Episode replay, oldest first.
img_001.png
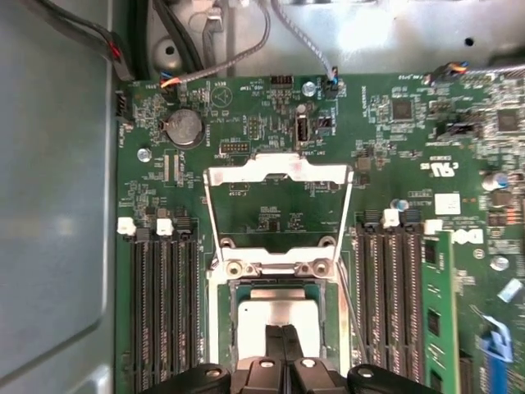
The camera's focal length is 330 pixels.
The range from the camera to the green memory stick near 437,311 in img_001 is 15.5 centimetres.
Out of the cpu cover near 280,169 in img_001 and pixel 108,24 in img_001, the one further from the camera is pixel 108,24 in img_001.
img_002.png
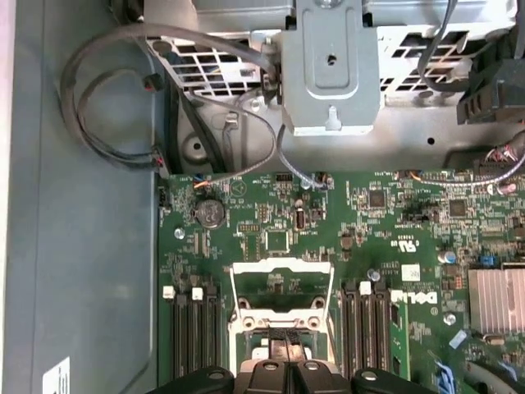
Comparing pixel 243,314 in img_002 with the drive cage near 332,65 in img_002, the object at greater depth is pixel 243,314 in img_002.
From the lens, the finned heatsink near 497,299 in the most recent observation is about 21.8 centimetres away.
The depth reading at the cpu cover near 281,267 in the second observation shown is 23.6 centimetres.
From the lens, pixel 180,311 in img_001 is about 17.7 centimetres away.
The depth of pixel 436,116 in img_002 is 25.3 centimetres.
